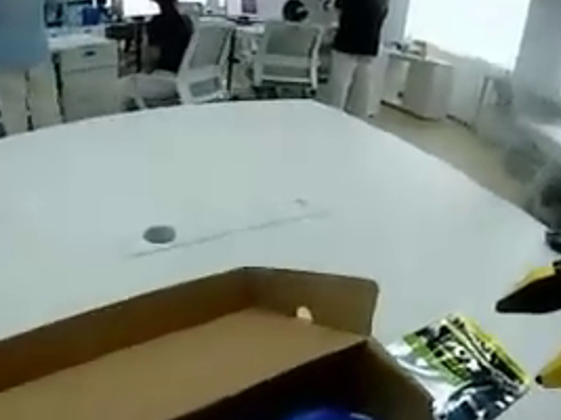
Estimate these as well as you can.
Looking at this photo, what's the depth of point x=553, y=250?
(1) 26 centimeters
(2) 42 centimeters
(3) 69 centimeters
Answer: 3
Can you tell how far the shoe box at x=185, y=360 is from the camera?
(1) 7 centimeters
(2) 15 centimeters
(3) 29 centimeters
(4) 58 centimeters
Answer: 3
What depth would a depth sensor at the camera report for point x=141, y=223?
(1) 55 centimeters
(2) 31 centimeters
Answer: 1
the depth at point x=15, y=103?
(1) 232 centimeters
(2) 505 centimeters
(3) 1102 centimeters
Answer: 1
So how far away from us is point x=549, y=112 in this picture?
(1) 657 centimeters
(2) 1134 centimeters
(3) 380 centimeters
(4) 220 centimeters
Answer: 3
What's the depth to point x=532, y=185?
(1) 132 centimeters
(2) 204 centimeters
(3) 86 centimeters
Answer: 2
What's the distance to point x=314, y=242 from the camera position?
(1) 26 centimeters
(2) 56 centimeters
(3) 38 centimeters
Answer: 2
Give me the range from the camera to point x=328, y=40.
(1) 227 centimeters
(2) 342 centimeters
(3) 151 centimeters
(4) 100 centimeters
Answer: 2
